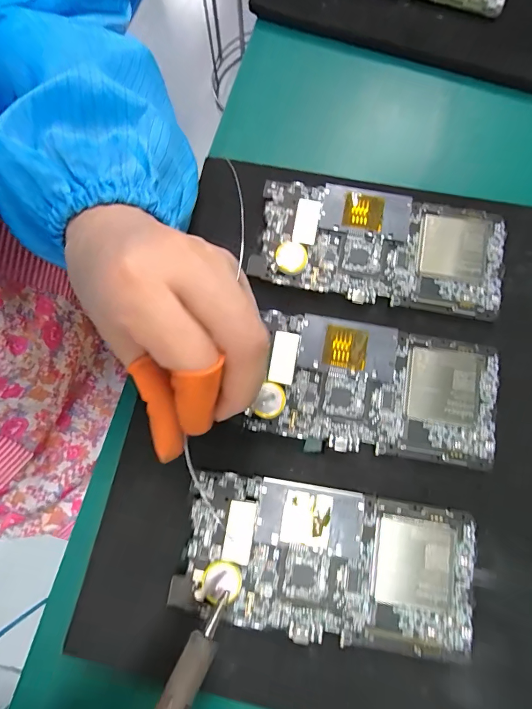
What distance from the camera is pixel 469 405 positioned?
0.686 feet

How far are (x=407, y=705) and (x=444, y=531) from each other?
0.086 m

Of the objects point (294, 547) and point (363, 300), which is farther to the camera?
point (363, 300)

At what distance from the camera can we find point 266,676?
0.193 meters

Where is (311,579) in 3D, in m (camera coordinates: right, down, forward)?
(0.024, 0.119, 0.196)

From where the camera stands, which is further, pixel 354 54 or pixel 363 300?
pixel 354 54

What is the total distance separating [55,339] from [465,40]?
38.5 cm

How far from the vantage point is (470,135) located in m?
0.319

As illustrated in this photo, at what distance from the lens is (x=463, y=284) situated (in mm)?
225

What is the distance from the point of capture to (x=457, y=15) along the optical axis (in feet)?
0.884

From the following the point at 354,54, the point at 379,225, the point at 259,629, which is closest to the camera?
the point at 259,629

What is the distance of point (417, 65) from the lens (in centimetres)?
27.1

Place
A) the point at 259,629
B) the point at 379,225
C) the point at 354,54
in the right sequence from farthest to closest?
the point at 354,54 → the point at 379,225 → the point at 259,629

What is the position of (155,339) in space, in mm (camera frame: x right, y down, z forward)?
(-39, -5, 131)

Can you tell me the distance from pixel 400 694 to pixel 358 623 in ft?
0.127

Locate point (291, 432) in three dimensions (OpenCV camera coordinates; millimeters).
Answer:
(15, 45, 212)

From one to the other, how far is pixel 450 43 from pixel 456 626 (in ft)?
1.243

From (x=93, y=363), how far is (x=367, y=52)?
355 millimetres

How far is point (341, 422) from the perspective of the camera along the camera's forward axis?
21.1 cm

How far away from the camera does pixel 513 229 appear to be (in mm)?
230

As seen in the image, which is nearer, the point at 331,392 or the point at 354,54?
the point at 331,392

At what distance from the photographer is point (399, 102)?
31.4cm
